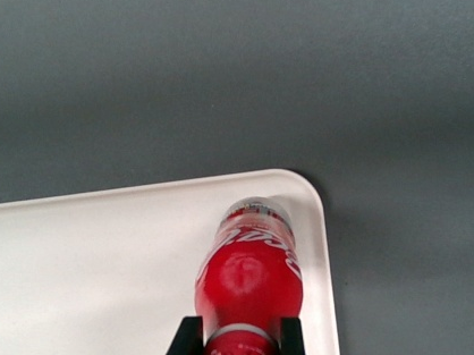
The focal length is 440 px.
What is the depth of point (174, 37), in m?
0.323
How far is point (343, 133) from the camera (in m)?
0.321
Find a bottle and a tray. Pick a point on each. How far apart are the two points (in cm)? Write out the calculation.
Bottle: pixel (248, 287), depth ≈ 17.1 cm
Tray: pixel (24, 294), depth ≈ 34.2 cm
Difference across the image ≈ 18.7 cm
Depth difference = 34.2 − 17.1 = 17.1 cm
Distance = √(difference across the image² + depth difference²) = √(18.7² + 17.1²) = 25.3 cm
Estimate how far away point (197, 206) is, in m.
0.329
